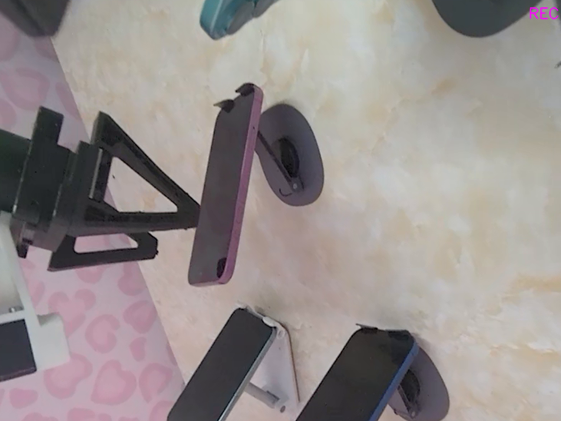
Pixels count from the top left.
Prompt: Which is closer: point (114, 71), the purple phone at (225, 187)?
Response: the purple phone at (225, 187)

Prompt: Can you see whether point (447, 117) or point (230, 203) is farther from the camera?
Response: point (230, 203)

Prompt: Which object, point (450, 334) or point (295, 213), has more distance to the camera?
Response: point (295, 213)

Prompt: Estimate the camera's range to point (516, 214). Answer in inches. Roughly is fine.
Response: approximately 13 inches

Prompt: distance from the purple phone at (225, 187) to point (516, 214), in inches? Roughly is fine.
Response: approximately 8 inches

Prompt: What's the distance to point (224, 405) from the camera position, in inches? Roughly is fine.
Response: approximately 20 inches

